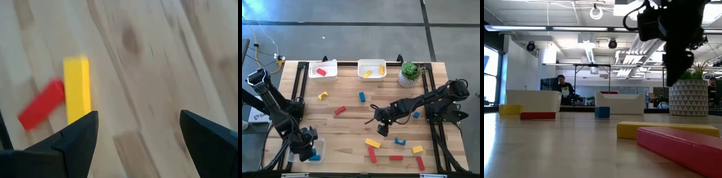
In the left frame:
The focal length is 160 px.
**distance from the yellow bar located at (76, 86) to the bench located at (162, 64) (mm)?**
104 millimeters.

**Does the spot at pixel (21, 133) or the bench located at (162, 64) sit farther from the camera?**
The spot at pixel (21, 133).

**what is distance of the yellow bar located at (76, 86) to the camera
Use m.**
0.197 meters.

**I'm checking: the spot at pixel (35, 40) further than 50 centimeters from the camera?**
No.

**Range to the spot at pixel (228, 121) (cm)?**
15.5 centimeters.

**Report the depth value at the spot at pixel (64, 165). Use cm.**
6.1 centimeters.

